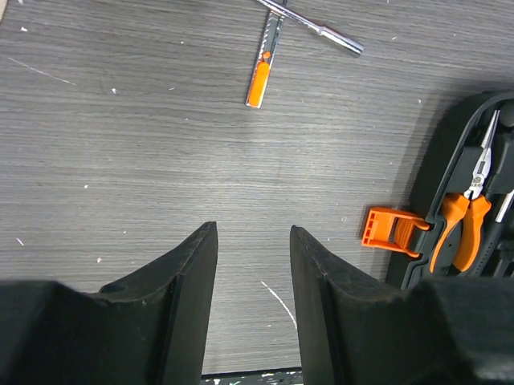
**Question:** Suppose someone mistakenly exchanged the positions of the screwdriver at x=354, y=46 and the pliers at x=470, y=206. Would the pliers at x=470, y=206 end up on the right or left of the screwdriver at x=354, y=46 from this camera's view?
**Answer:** Left

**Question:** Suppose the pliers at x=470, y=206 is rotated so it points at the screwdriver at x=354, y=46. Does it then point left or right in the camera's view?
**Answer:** Left

